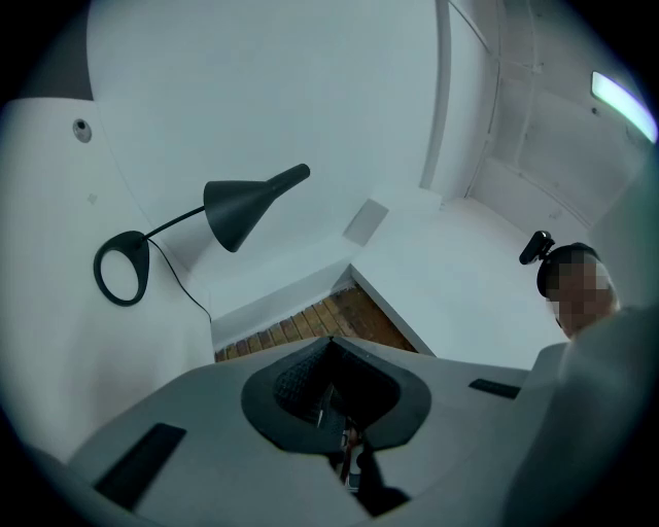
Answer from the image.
* **pixel (277, 212) z-depth (meters):** 0.516
* **pixel (463, 267) z-depth (meters):** 0.624
* **pixel (447, 330) z-depth (meters):** 0.442
* **pixel (414, 201) z-depth (meters):** 0.684
* **pixel (271, 160) z-depth (meters):** 0.395
* **pixel (319, 310) z-depth (meters):** 0.685
* **pixel (405, 306) depth estimate (meters):** 0.525
